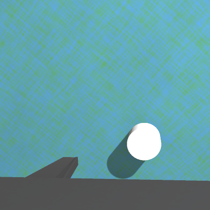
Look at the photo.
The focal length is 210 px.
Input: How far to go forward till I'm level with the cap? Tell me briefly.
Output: It's 6.7 centimeters.
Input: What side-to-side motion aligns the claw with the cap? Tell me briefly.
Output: Roughly 0.1 centimeters to the left.
